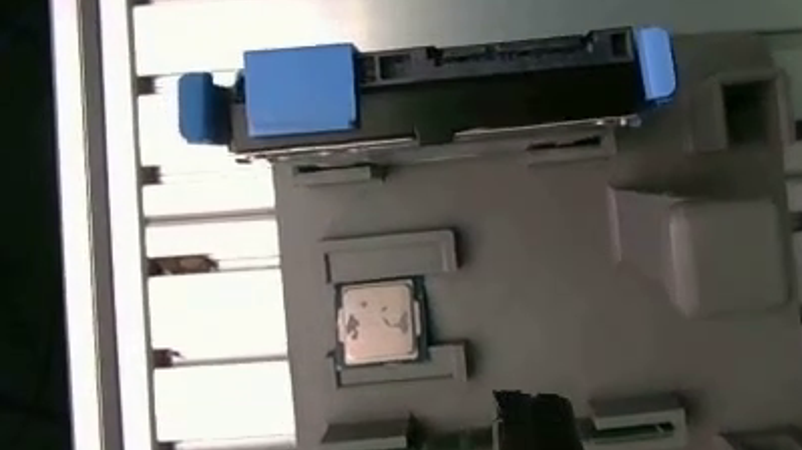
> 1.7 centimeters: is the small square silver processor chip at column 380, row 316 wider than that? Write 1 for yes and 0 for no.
1
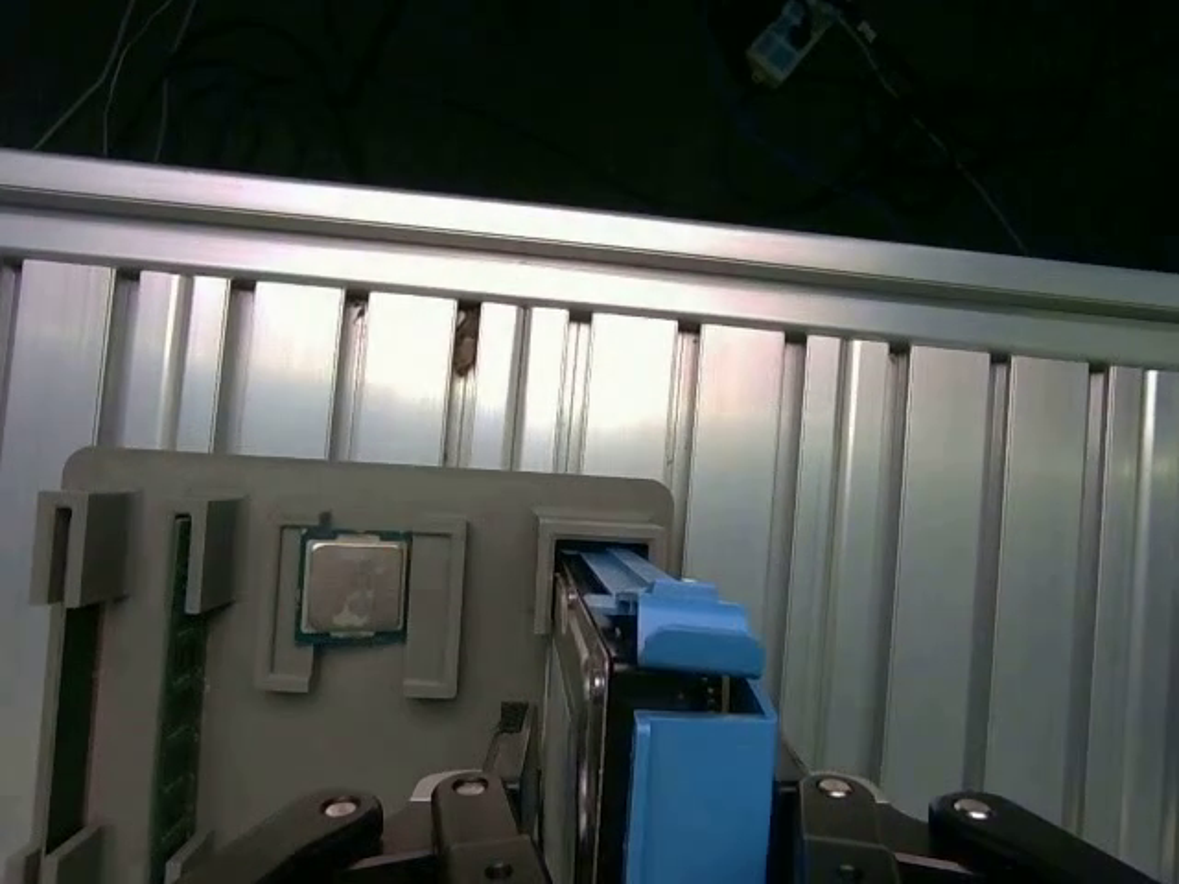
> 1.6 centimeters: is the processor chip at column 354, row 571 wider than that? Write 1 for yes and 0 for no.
1
